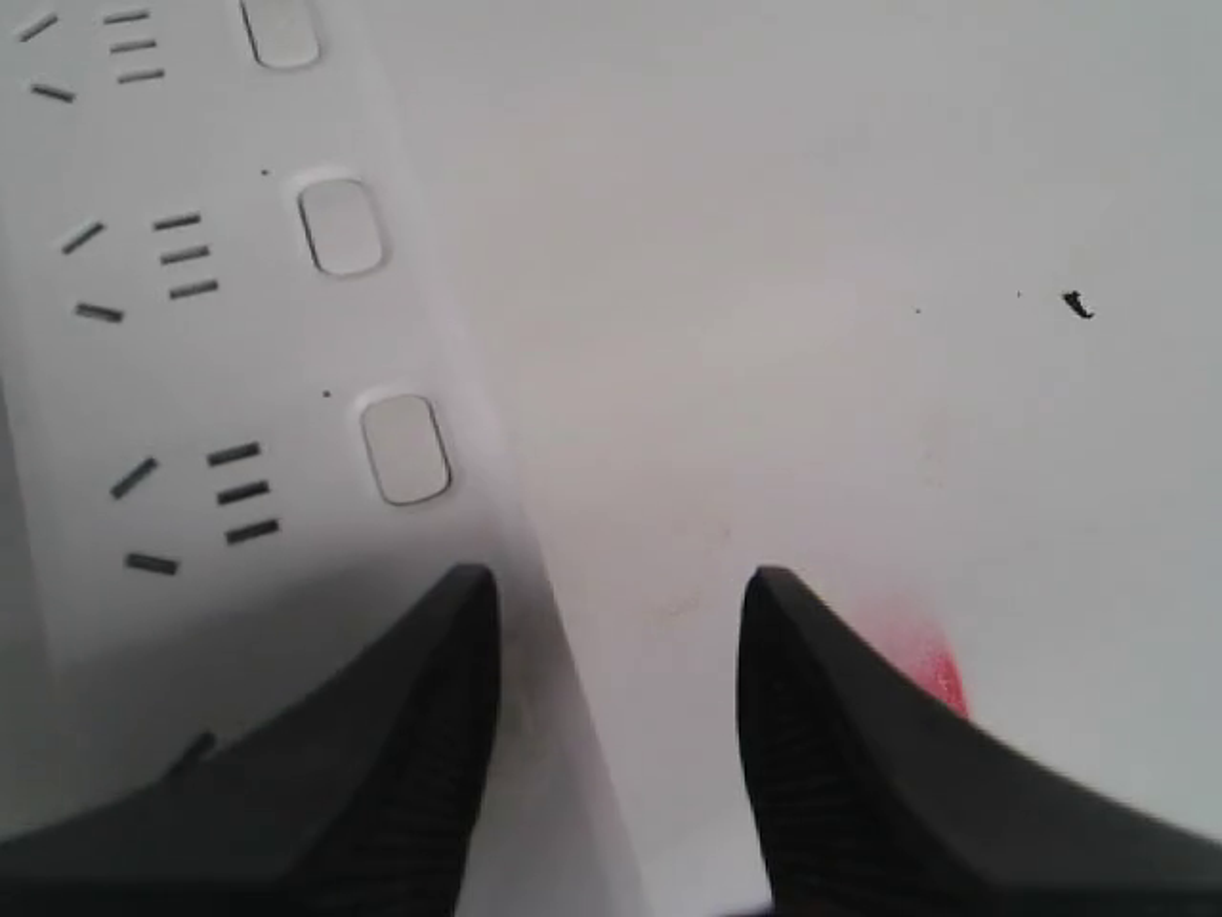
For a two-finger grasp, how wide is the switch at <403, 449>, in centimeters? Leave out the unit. 1.2
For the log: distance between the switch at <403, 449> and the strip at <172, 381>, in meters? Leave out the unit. 0.038
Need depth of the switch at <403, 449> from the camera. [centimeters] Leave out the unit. 15.4
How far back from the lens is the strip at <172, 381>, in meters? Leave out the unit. 0.151
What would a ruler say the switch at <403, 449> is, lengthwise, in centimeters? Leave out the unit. 1.9
